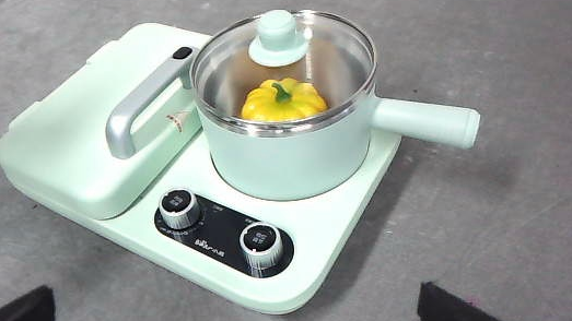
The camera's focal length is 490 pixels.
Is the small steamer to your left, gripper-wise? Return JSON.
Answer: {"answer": false}
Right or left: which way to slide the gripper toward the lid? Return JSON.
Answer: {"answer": "right"}
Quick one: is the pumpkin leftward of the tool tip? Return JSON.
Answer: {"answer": false}
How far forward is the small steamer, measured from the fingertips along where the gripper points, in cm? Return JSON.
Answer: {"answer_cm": 27.2}
